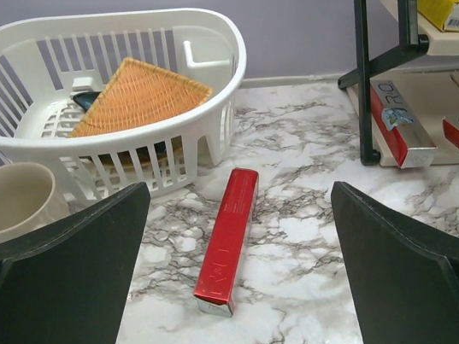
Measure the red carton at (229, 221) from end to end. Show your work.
Real size ~ 19.2 cm
Edges: (211, 313), (240, 168)
Size in pixels = sqrt((240 - 211)**2 + (313 - 168)**2) = 148 px
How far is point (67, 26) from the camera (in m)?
0.575
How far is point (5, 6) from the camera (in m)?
0.566
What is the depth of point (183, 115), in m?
0.396
